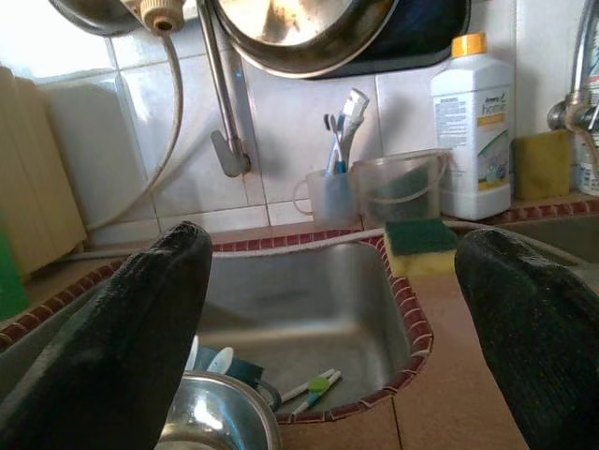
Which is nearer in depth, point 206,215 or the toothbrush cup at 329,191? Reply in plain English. Between point 206,215 and the toothbrush cup at 329,191, the lens is nearest to the toothbrush cup at 329,191.
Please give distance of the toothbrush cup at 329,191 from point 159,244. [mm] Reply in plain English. The direct distance between the toothbrush cup at 329,191 and point 159,244 works out to 457mm.
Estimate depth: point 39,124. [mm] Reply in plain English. The camera depth at point 39,124 is 553mm.
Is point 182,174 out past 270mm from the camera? Yes.
